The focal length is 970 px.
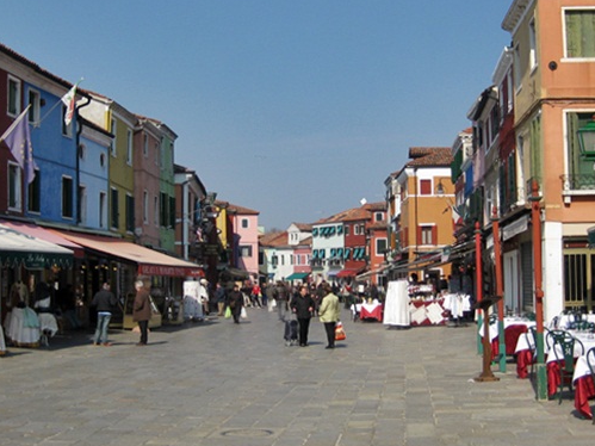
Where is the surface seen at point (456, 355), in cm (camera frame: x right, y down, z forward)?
(338, 283, 2073)

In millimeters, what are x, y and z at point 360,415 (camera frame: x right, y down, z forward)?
(760, 2313, 11725)

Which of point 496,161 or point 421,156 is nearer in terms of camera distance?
point 496,161

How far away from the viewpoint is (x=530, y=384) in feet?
46.6

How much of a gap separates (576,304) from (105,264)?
60.1ft

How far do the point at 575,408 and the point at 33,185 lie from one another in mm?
23081

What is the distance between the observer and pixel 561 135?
84.0 ft

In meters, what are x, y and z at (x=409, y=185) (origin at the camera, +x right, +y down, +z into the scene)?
(8.13, -2.72, 70.30)

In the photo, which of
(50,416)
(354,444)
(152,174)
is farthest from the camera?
(152,174)

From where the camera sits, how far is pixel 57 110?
3247 centimetres

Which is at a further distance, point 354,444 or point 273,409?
point 273,409

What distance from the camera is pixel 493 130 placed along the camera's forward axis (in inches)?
1507

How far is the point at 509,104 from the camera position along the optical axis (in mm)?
31927

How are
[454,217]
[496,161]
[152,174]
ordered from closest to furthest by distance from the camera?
[496,161] → [152,174] → [454,217]

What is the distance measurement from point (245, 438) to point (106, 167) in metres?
30.1

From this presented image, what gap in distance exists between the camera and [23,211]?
29.8m

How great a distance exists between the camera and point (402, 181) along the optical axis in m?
74.9

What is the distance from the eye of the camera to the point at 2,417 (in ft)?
37.7

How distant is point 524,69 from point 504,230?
17.2ft

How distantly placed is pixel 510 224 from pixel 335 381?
15.0 meters

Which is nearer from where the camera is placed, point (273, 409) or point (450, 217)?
point (273, 409)

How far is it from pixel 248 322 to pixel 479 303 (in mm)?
26430

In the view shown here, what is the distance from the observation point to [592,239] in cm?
1895
